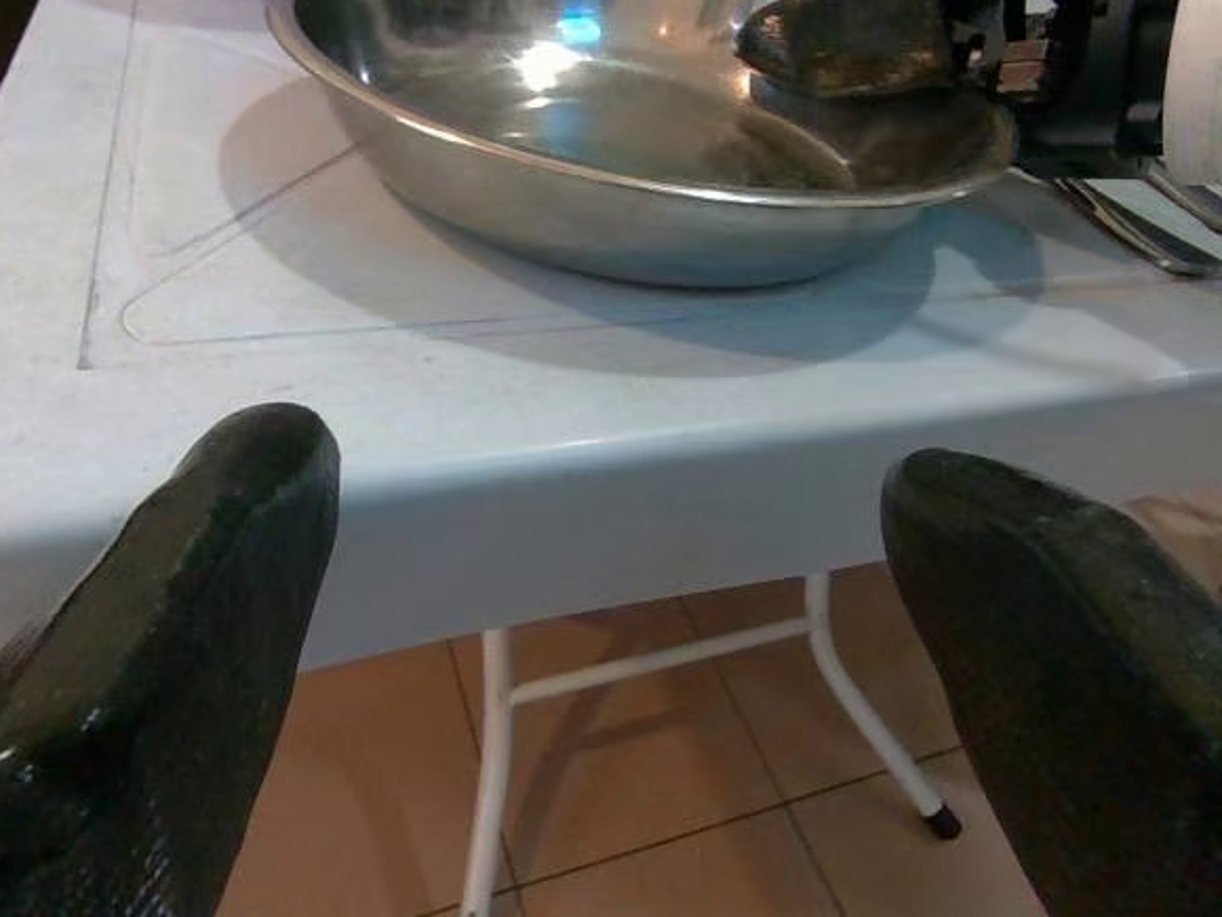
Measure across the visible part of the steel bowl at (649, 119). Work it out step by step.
Actual size ≈ 13.7 cm
Endpoints: (304, 66), (1000, 173)
Apparent size = √((1000 − 304)² + (173 − 66)²) = 704 px
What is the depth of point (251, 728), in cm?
7.5
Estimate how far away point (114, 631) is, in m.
0.060
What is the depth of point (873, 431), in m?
0.153
